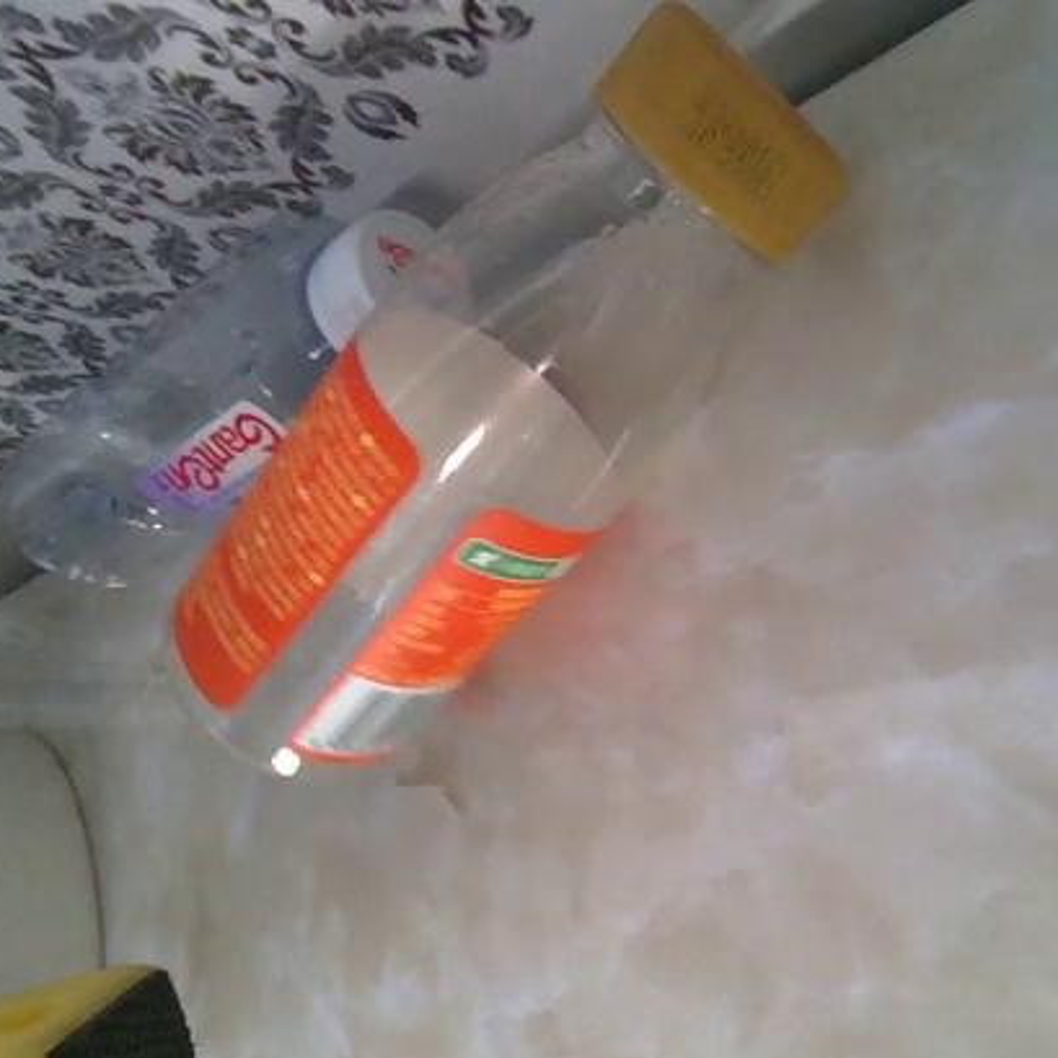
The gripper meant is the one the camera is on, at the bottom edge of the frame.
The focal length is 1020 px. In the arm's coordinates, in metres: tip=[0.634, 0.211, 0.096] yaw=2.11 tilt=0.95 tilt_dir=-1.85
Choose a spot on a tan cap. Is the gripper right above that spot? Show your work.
Tan cap: pixel (756, 130)
Where the gripper would land: (1007, 940)
Error right in the image ~ -0.018 m
Error up in the image ~ 0.125 m
Image right, in the arm's axes = (cos(yaw), sin(yaw)) = (cos(2.11), sin(2.11)) = (-0.513, 0.858)
Image up, in the arm's axes = (-sin(yaw), cos(yaw)) = (-0.858, -0.513)
Move = error right * image right + error up * image up = -0.018 * (-0.513, 0.858) + 0.125 * (-0.858, -0.513) = (-0.098, -0.080) m
Goal = tip + move = (0.634, 0.211) + (-0.098, -0.080) = (0.536, 0.131) m
Length of the move = sqrt((-0.098)**2 + (-0.080)**2) = 0.127 m
Lined up (within 0.02 m)? 0.127 >= 0.02, so no
